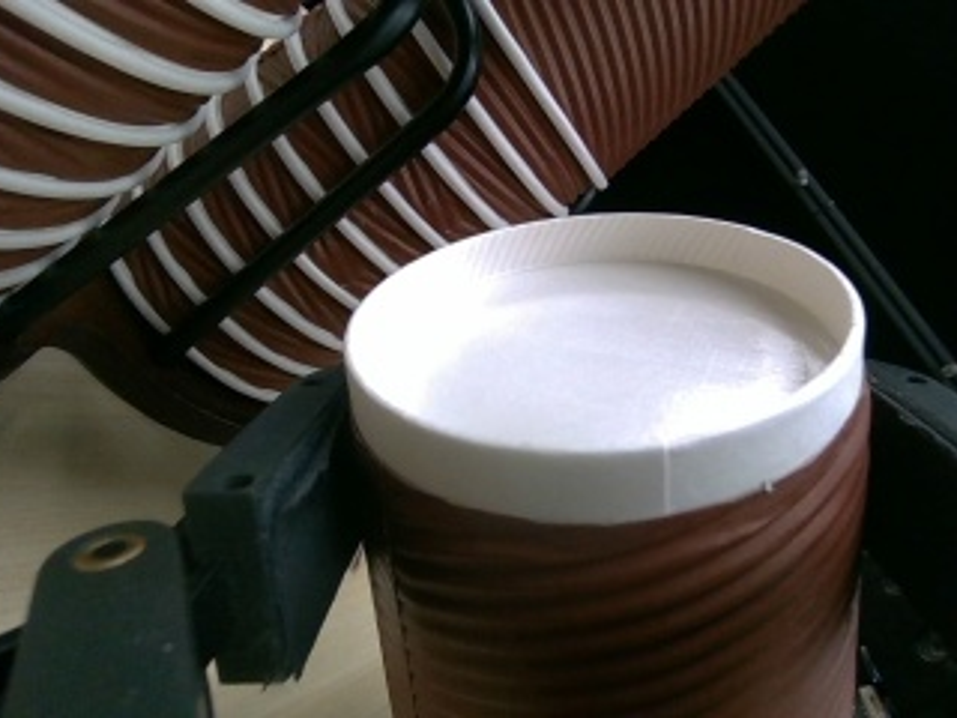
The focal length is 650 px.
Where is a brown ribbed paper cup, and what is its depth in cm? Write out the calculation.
Pixel: (608, 387)
Endpoints: (372, 466), (865, 466)
Size in pixels = 865 - 372 = 493 px
Real size ≈ 5.6 cm
Depth = focal length × real size / size in pixels = 650 × 5.6 / 493 = 7.4 cm
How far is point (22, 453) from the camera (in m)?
0.140
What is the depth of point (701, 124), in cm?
121.9
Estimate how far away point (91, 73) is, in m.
0.095
